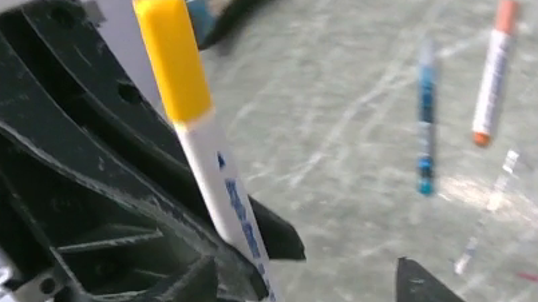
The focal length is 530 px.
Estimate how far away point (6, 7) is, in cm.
18.1
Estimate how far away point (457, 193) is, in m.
0.405
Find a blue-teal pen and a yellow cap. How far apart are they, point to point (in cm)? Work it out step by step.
Blue-teal pen: at (426, 55), depth ≈ 46.1 cm
Yellow cap: at (161, 8), depth ≈ 12.0 cm
Difference in the image plane ≈ 15.6 cm
Depth difference = 46.1 - 12.0 = 34.1 cm
Straight-line distance = sqrt(difference in the image plane^2 + depth difference^2) = sqrt(15.6^2 + 34.1^2) = 37.5 cm
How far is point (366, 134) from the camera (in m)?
0.478
